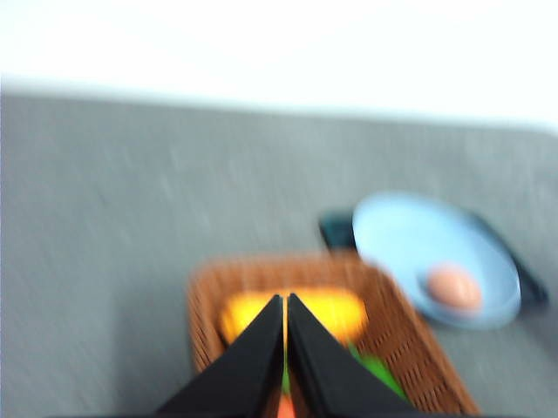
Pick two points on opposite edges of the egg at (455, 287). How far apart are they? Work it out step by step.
Physical size ≈ 4.6 cm
Edge pixels: (447, 308), (462, 270)
Apparent size = √((462 - 447)² + (308 - 270)²) = 41 px
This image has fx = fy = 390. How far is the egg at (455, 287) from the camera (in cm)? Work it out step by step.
Distance = focal length · physical size / apparent size = 390 · 4.6 / 41 = 43.8 cm
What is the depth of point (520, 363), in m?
0.425
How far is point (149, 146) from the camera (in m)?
0.595
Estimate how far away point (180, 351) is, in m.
0.351
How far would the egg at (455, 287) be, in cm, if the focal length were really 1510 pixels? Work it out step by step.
Distance = focal length · physical size / apparent size = 1510 · 4.6 / 41 = 169.4 cm
